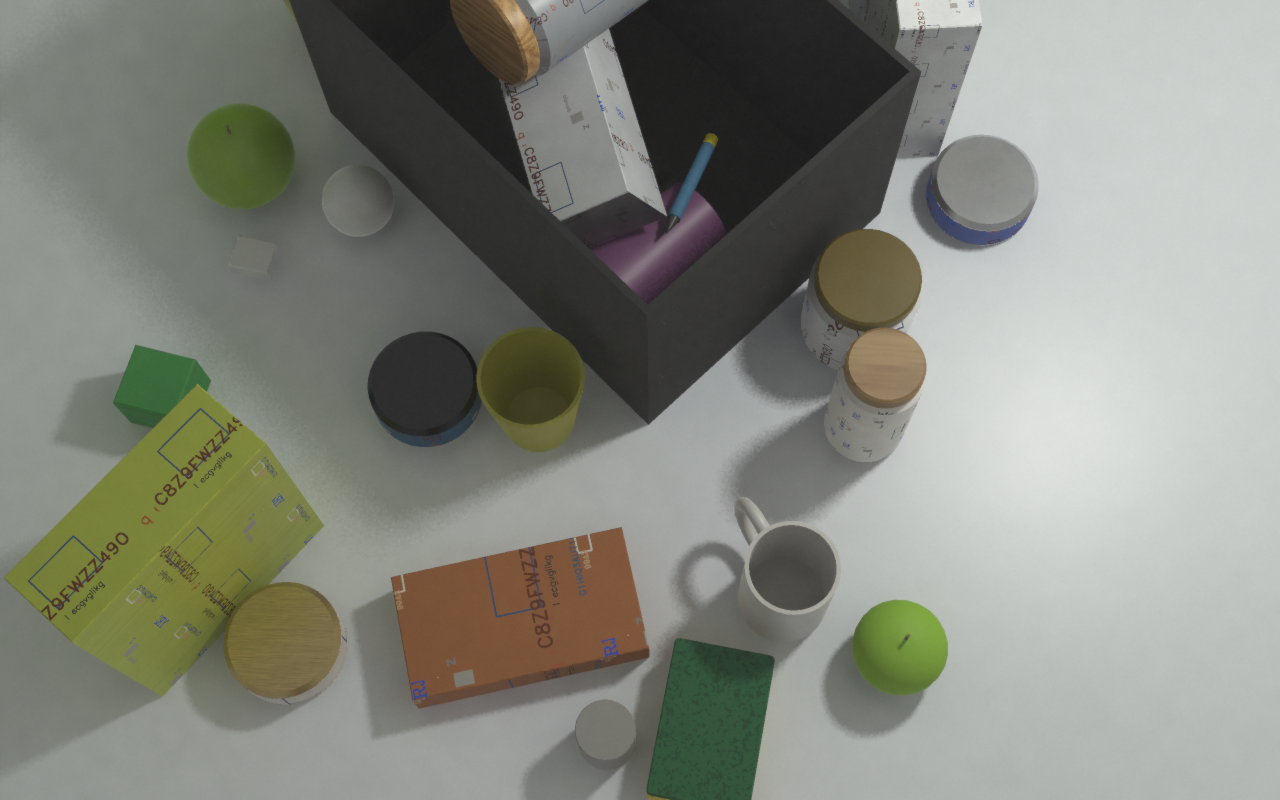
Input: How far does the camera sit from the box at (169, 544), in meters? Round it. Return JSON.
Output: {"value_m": 1.0}
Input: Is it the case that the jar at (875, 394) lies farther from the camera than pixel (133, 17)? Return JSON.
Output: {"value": false}
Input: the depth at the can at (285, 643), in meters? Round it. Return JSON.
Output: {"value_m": 1.2}
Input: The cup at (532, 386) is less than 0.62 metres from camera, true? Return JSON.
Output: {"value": false}
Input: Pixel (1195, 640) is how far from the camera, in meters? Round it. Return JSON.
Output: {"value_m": 1.2}
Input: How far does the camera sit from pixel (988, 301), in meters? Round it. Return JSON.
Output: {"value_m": 1.3}
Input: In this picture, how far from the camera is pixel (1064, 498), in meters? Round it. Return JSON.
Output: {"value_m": 1.3}
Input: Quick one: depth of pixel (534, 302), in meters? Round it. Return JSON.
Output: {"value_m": 1.3}
